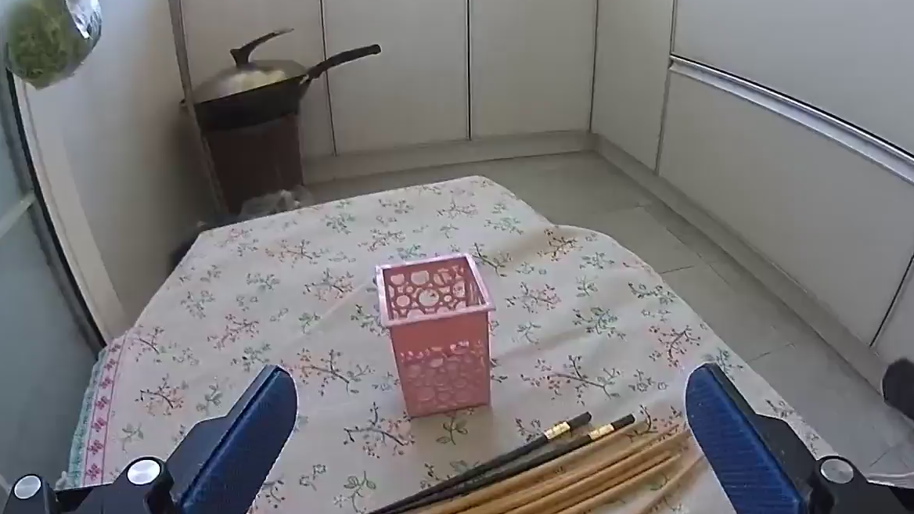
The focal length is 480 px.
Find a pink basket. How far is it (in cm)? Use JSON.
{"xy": [456, 363], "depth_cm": 34.3}
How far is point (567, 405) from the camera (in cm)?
37.3
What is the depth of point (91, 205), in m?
0.574
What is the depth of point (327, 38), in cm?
116.7
